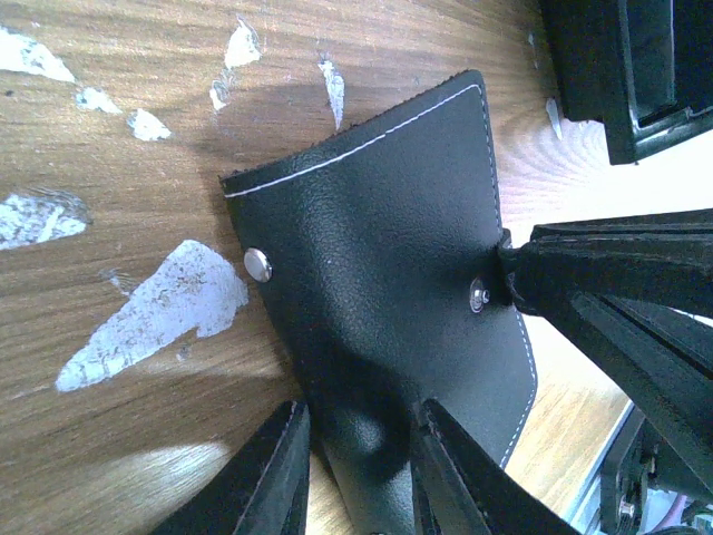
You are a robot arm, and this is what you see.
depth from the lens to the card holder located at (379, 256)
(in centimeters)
About 8.7 cm.
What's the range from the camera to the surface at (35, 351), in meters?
About 0.063 m.
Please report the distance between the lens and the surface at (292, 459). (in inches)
About 3.1 in.
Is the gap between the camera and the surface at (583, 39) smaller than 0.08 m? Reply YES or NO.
NO.
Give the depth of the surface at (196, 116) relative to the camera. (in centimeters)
About 7.7 cm.
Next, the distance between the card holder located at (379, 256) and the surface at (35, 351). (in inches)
About 2.3 in.
